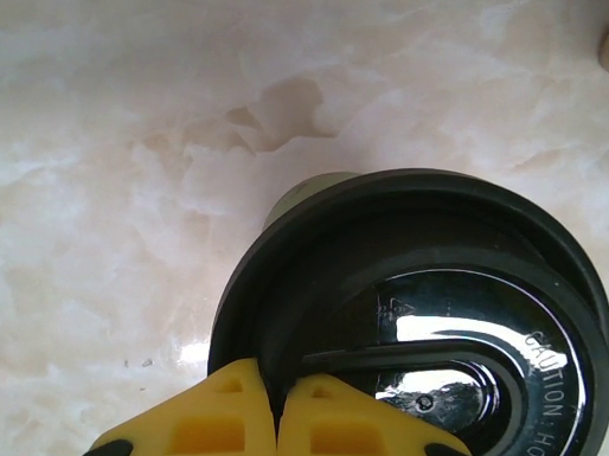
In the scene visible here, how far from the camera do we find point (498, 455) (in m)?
0.102

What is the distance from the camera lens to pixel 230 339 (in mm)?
100

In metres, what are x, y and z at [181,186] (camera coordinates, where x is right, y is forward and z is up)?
(-0.052, 0.196, 0.018)

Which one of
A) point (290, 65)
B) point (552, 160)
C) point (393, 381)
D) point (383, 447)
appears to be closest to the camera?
point (383, 447)

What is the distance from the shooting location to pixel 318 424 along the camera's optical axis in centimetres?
7.1

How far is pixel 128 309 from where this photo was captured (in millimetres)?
207

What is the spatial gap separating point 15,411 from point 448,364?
0.213 meters

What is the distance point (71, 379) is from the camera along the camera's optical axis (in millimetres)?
212

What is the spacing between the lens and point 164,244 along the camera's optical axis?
0.201m

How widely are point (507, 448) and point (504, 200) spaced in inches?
2.06

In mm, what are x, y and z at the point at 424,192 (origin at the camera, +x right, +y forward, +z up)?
(25, 97, 7)

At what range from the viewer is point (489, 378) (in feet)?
0.319

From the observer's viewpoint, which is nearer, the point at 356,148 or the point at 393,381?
the point at 393,381

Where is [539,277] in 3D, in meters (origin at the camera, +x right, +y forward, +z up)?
(0.043, 0.088, -0.009)

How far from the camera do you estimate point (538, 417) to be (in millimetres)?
100

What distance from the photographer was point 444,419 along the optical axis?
10.2cm

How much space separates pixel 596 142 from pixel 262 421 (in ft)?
0.669

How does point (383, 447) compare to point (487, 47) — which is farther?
point (487, 47)

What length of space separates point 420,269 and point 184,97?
0.137 m

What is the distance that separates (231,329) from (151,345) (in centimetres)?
12.9

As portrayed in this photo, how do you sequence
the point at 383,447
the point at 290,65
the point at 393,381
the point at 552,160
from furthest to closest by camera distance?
1. the point at 552,160
2. the point at 290,65
3. the point at 393,381
4. the point at 383,447

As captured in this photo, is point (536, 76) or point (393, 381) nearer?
point (393, 381)
